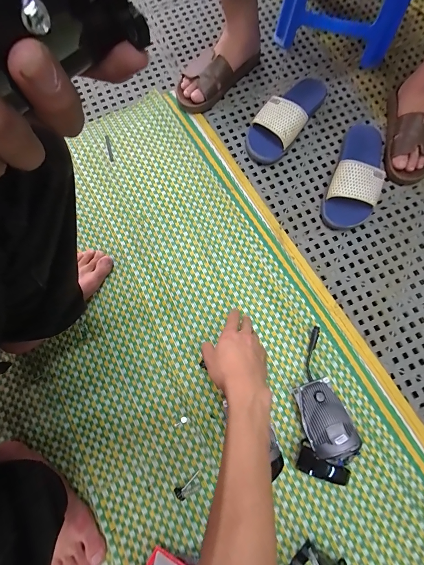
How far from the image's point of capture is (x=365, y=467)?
0.46 meters

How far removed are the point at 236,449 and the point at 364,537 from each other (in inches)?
14.52

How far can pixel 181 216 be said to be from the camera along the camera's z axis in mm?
588

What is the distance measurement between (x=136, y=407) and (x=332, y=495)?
1.217 ft

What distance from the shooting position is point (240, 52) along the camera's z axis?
1.999 ft

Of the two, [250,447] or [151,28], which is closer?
[250,447]

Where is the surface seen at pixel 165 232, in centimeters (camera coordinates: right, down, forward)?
(-10.2, -10.9, 58.1)

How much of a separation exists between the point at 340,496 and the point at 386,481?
8.1 centimetres

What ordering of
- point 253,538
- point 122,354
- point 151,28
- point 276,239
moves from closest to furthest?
point 253,538, point 122,354, point 276,239, point 151,28

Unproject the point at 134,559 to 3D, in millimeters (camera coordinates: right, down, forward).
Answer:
(-127, 453, 435)

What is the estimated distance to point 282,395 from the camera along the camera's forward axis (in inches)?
19.58

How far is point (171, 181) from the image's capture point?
1.997ft

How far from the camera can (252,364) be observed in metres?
0.34

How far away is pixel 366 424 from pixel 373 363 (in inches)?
4.31

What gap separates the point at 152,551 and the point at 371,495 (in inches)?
14.76

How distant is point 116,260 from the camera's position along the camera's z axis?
566 mm

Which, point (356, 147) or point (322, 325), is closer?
point (322, 325)

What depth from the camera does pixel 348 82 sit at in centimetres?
68.2

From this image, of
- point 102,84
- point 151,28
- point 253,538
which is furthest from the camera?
point 151,28

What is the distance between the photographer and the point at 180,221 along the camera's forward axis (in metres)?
0.59

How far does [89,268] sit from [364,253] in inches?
22.62

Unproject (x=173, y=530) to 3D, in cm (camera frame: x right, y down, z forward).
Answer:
(-6.5, 41.6, 44.6)

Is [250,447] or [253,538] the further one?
[250,447]
